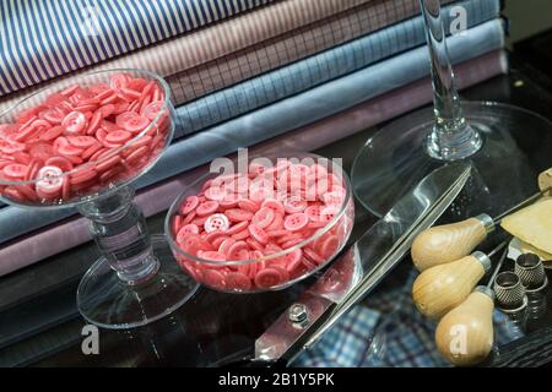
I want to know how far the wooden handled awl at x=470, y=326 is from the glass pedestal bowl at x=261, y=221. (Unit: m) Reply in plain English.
The distance from the wooden handled awl at x=470, y=326 to the glass pedestal bowl at x=261, y=221 is 0.153m.

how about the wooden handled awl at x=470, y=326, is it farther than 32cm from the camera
yes

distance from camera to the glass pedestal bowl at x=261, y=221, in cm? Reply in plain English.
Looking through the camera, the glass pedestal bowl at x=261, y=221 is about 79.5cm away.

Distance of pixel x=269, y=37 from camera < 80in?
yes

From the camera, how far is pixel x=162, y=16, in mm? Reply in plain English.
The range from the camera to pixel x=162, y=16 is 867mm.

